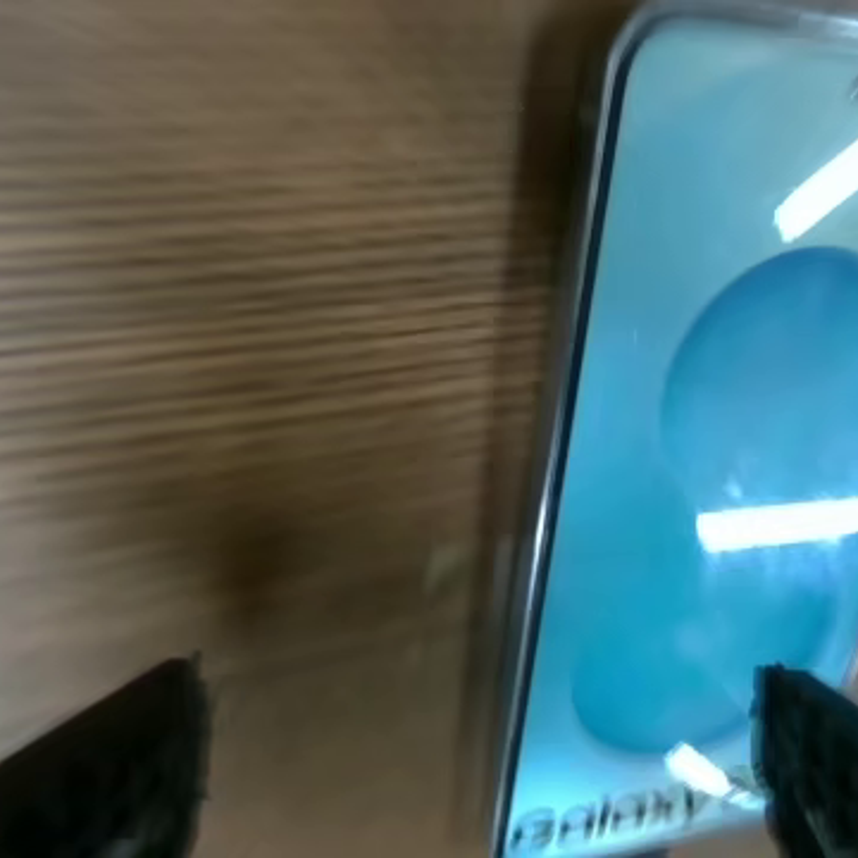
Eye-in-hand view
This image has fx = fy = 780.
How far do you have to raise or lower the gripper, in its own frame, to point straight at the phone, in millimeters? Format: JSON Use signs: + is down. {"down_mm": -62}
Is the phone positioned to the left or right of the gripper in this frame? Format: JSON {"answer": "right"}
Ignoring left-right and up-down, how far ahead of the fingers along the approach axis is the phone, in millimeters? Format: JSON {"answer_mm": 31}
